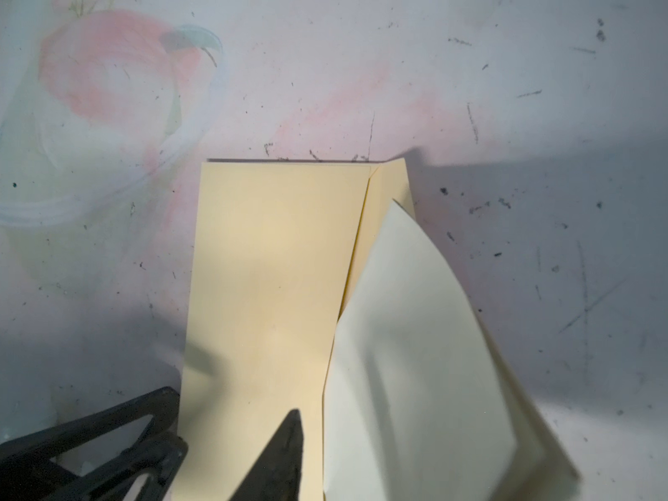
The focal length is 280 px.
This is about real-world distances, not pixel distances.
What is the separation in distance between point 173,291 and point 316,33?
16.6 centimetres

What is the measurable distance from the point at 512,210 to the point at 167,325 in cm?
20.5

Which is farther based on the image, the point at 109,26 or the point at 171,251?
the point at 109,26

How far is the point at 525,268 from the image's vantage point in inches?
4.47

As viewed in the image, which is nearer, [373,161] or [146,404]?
[373,161]

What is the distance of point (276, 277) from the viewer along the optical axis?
0.159 m

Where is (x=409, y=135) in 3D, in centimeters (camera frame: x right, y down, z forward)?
(3.8, -5.2, 13.7)

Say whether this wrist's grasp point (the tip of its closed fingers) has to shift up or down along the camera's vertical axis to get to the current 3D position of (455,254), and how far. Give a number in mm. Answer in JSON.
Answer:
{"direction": "up", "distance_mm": 52}

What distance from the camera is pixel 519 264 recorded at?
11.5cm

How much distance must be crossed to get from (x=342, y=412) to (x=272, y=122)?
149 mm

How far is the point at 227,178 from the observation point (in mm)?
177

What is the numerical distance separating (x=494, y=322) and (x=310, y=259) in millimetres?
93

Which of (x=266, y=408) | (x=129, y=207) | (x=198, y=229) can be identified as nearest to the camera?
(x=266, y=408)

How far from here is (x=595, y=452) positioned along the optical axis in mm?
99

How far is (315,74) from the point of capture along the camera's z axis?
159 millimetres

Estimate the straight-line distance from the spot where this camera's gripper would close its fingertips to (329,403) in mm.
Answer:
53

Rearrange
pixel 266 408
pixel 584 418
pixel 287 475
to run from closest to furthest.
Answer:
pixel 287 475, pixel 584 418, pixel 266 408

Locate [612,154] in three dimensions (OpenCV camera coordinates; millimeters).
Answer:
(113, -37, 105)

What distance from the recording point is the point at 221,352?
0.558 ft

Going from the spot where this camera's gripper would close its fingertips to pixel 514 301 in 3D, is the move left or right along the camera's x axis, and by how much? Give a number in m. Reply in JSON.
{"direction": "right", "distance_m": 0.070}

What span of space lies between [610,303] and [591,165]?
0.053 m

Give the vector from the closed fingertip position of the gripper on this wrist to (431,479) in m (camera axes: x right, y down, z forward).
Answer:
(0.019, 0.007, -0.015)

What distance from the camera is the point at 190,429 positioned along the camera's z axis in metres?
0.175

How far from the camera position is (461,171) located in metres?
0.127

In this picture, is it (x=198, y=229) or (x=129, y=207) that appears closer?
(x=198, y=229)

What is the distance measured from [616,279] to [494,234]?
48 mm

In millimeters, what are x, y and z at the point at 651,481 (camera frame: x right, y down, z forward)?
(122, 83, 92)
